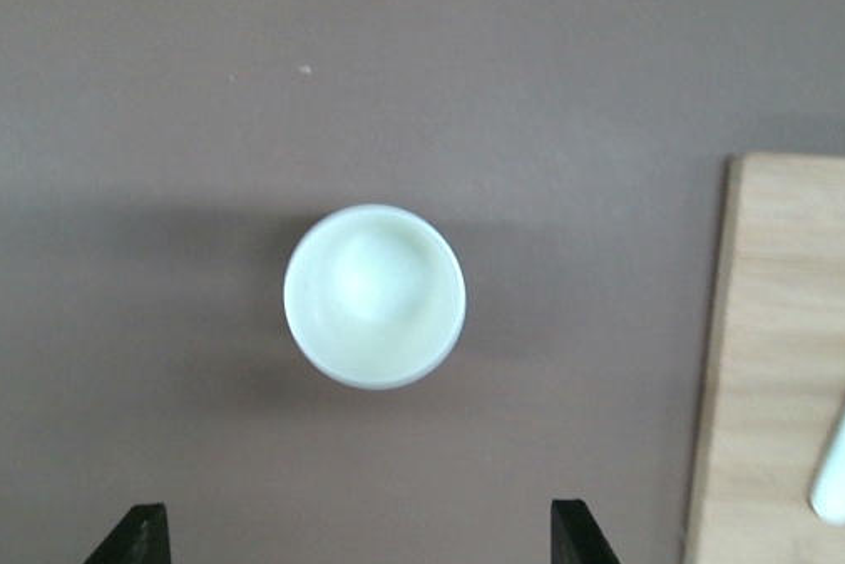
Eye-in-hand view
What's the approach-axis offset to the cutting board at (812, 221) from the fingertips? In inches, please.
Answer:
Estimated 6.8 in.
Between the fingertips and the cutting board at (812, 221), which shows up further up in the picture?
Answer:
The cutting board at (812, 221) is further up in the picture.
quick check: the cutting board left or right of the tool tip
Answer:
Right, as far as I can tell.
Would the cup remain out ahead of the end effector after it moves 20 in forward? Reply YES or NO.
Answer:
NO.
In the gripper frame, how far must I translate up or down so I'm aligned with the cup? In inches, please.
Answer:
1.3 in up in the wrist view.
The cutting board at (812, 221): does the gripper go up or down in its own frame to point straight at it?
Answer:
The gripper should go up.
